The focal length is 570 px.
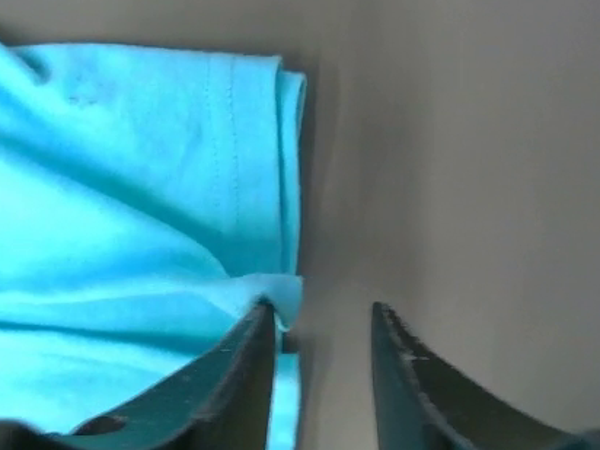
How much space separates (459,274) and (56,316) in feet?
0.418

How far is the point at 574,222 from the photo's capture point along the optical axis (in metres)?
0.167

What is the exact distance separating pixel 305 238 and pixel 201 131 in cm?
4.4

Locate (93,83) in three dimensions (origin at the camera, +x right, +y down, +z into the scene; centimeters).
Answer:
(-5.8, -4.0, 16.4)

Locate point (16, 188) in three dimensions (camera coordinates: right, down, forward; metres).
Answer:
(-0.083, -0.011, 0.172)

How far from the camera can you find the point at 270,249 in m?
0.171

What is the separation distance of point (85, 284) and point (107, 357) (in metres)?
0.026

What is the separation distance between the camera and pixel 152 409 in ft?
0.265

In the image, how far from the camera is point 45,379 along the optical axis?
191 millimetres

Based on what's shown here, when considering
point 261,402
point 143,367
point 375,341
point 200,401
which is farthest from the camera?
point 143,367

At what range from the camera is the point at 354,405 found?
0.612 ft

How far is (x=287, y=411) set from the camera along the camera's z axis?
184 mm

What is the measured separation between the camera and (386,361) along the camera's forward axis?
0.107 metres

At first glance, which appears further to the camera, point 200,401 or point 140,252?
point 140,252

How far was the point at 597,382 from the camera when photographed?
0.175m

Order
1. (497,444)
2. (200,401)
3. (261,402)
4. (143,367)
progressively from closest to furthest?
(497,444) → (200,401) → (261,402) → (143,367)

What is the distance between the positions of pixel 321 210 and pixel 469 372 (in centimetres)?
7.1

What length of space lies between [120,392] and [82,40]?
0.111 meters

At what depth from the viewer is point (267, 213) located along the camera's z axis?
0.169m

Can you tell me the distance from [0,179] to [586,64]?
173 millimetres

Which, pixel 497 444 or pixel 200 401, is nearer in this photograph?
pixel 497 444

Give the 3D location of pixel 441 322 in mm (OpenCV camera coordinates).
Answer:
(45, 31, 177)

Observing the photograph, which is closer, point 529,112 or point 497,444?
point 497,444
